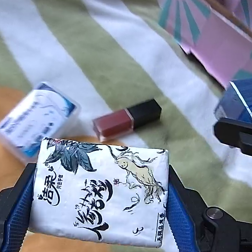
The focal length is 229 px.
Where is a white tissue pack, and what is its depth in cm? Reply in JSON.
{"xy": [100, 195], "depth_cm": 9.4}
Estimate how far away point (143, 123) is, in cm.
27.4
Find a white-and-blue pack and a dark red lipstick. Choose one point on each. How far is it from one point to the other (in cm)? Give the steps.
White-and-blue pack: at (37, 119), depth: about 23.2 cm
Dark red lipstick: at (126, 119), depth: about 26.3 cm
Offset across the image: about 9.6 cm
Depth offset = 26.3 - 23.2 = 3.1 cm
Distance = sqrt(offset across the image^2 + depth offset^2) = sqrt(9.6^2 + 3.1^2) = 10.1 cm
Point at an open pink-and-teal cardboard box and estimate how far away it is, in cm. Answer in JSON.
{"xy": [222, 39], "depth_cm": 27.2}
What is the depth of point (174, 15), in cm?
33.0
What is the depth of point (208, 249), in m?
0.06
